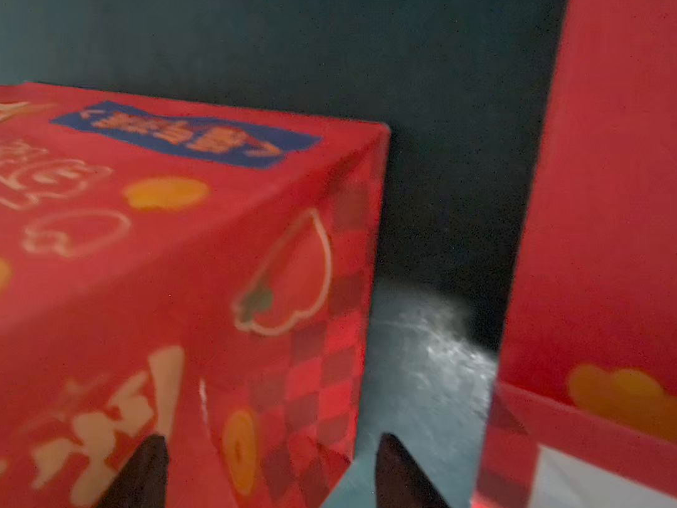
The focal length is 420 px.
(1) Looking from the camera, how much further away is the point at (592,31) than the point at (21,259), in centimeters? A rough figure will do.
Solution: 3
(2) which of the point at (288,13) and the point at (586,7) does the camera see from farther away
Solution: point at (288,13)
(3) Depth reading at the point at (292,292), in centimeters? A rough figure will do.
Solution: 11
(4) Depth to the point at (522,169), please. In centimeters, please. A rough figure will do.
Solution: 11
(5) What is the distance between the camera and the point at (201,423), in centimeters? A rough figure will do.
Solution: 9
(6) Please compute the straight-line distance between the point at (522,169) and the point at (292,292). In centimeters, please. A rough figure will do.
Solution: 6
